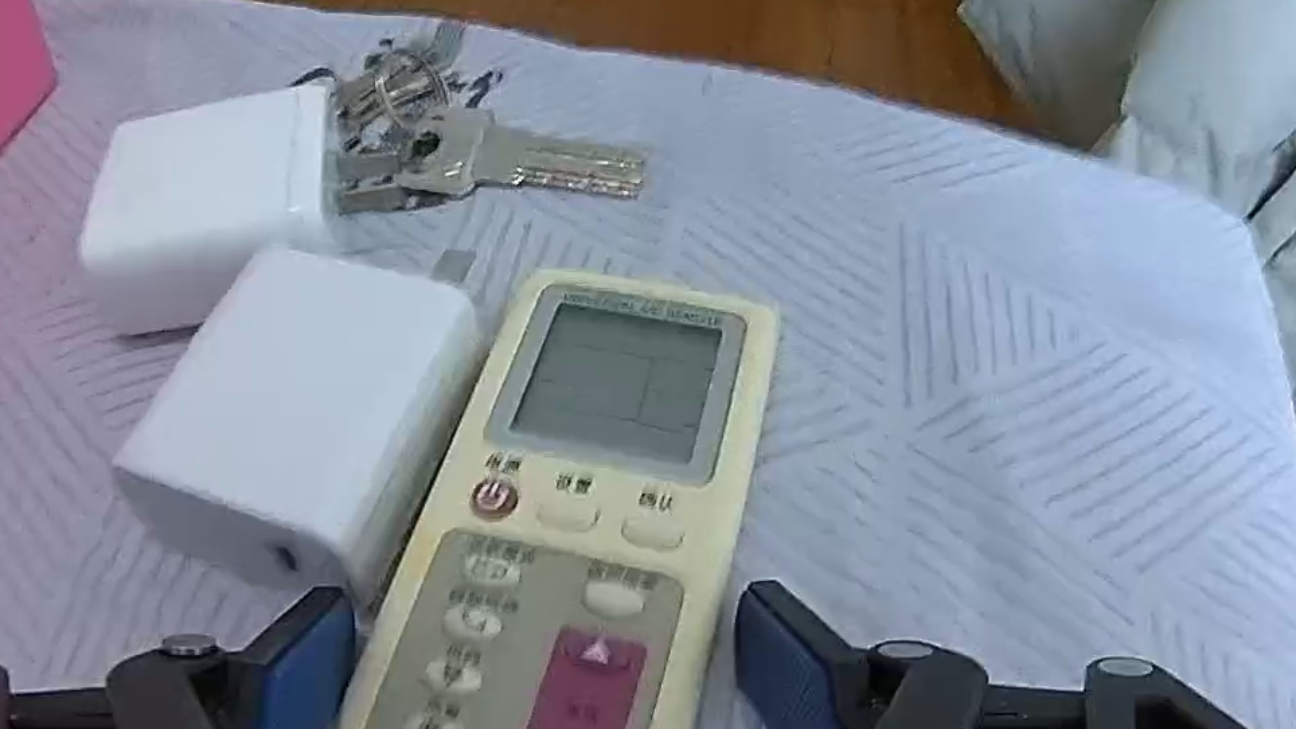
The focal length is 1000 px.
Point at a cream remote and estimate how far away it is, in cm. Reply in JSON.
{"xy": [520, 709], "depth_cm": 14.1}
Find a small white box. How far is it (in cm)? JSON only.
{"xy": [288, 448], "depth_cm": 16.0}
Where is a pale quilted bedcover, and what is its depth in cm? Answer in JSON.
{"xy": [1035, 443], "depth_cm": 18.2}
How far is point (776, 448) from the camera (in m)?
0.185
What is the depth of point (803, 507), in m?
0.177
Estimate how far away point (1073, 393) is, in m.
0.189
